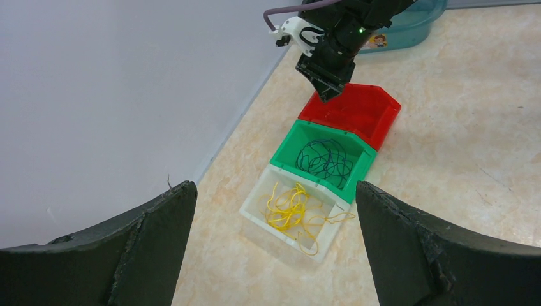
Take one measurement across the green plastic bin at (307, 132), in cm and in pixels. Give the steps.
Actual size ≈ 18.4 cm
Opposite edges: (286, 135), (365, 175)
Size in pixels = √((365 − 286)² + (175 − 135)²) = 89 px
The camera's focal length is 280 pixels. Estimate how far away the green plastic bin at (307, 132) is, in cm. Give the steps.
Distance = focal length × actual size ÷ size in pixels = 280 × 18.4 ÷ 89 = 57.9 cm
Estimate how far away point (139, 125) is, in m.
0.639
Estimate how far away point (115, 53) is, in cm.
56.5
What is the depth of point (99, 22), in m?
0.530
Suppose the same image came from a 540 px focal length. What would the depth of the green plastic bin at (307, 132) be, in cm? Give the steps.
Distance = focal length × actual size ÷ size in pixels = 540 × 18.4 ÷ 89 = 111.6 cm
